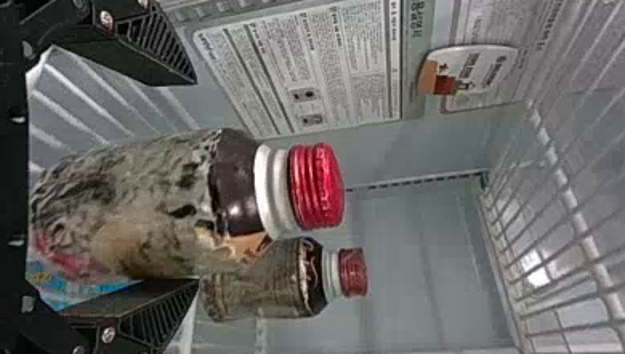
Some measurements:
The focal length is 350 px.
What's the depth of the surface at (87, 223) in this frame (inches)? About 5.5 inches
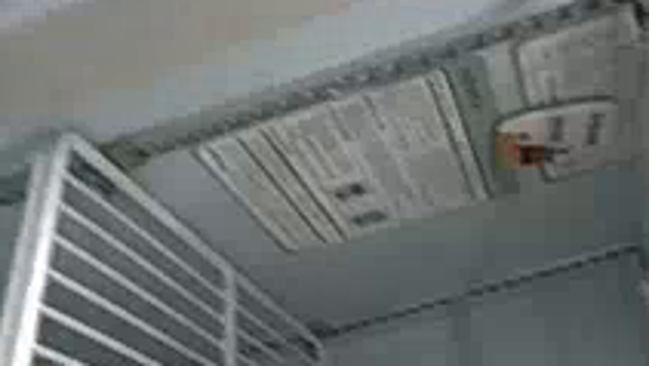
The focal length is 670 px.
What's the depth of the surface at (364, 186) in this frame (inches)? About 16.2 inches
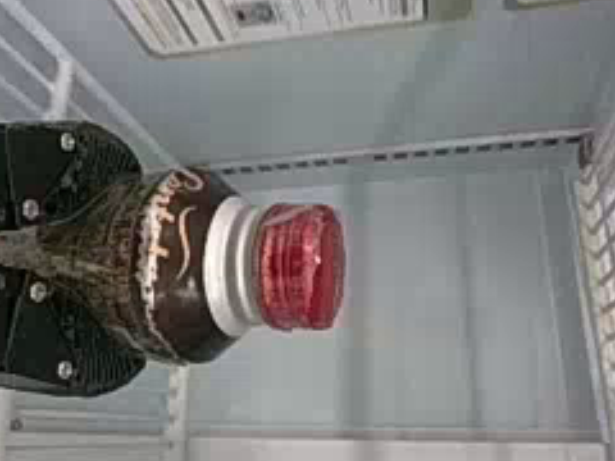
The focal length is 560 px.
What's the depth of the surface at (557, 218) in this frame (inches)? About 14.9 inches
